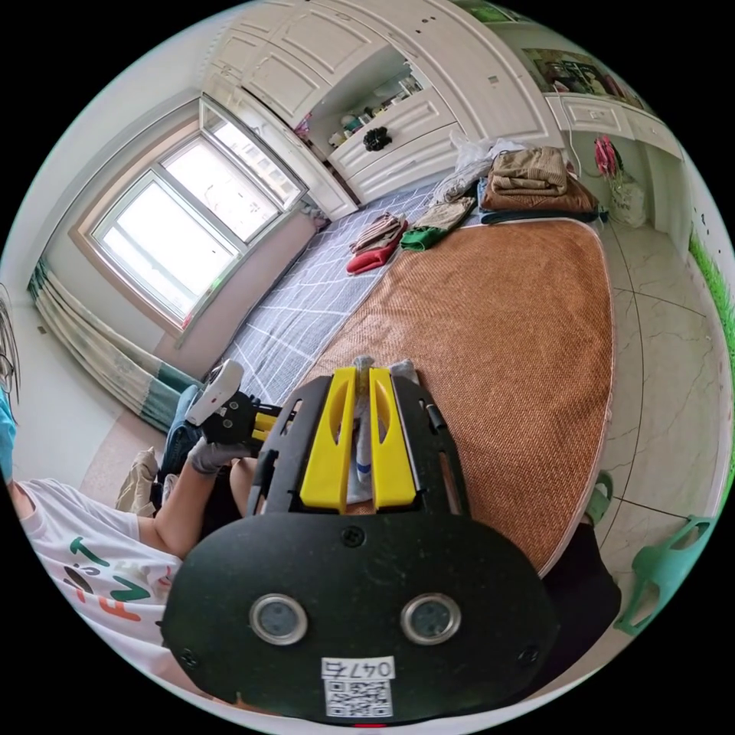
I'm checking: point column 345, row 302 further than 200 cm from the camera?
No
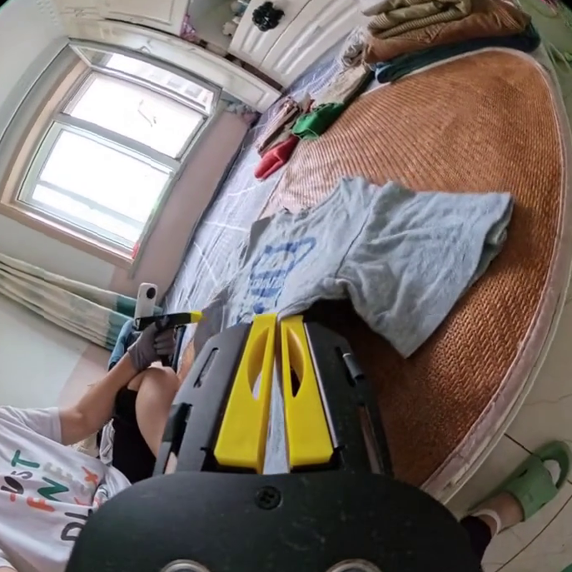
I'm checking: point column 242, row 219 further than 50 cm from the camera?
Yes
